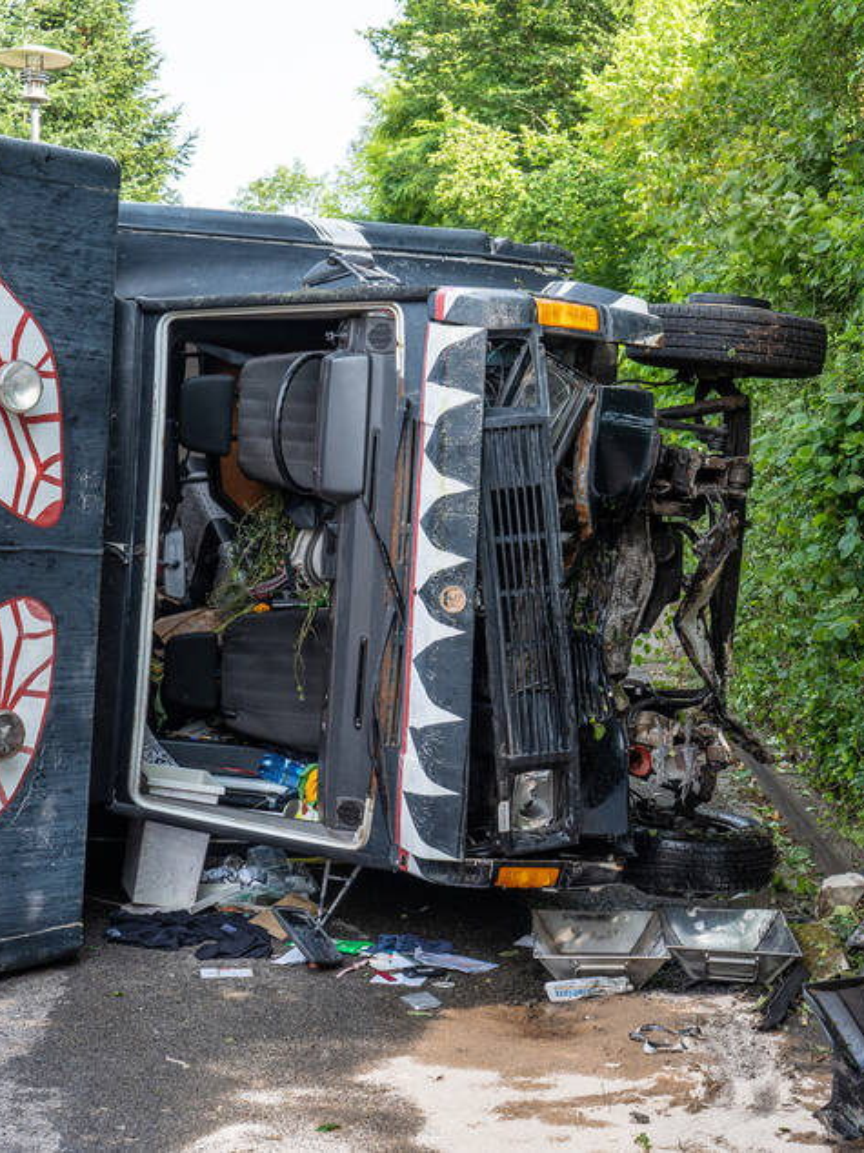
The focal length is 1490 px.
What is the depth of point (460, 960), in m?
6.01
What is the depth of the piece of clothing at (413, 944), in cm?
620.3
